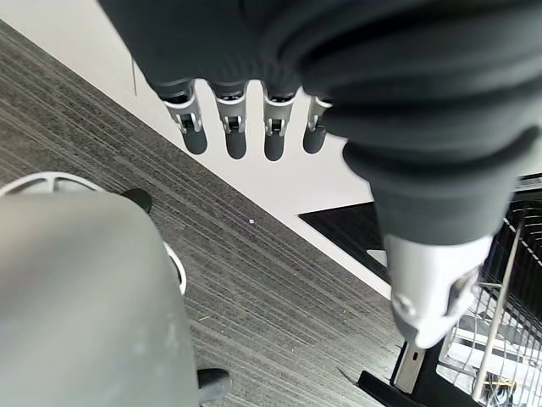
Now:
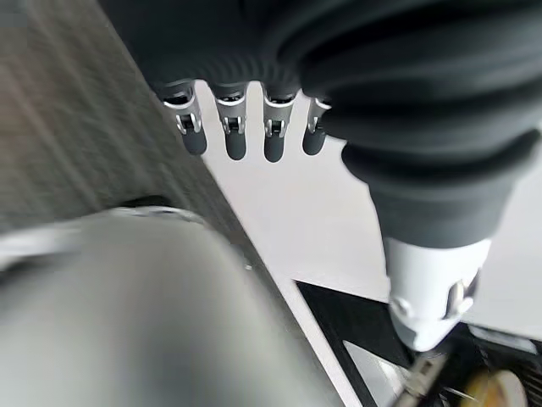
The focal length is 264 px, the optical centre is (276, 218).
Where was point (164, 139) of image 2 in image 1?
[120, 140]
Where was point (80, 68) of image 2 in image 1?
[3, 104]
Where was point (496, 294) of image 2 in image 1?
hidden
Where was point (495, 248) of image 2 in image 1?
hidden
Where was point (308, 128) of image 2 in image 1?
on the gripper
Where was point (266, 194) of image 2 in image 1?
hidden
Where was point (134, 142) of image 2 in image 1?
[92, 156]
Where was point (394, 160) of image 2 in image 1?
on the gripper
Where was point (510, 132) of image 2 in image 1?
on the gripper
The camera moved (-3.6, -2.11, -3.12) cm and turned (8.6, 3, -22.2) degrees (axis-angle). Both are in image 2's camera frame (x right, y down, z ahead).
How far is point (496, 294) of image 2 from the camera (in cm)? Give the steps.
Match in image 1: hidden, so can't triangulate
Estimated depth ≈ 28.5 cm
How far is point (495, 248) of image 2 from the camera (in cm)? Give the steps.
Match in image 1: hidden, so can't triangulate
Estimated depth ≈ 25.9 cm
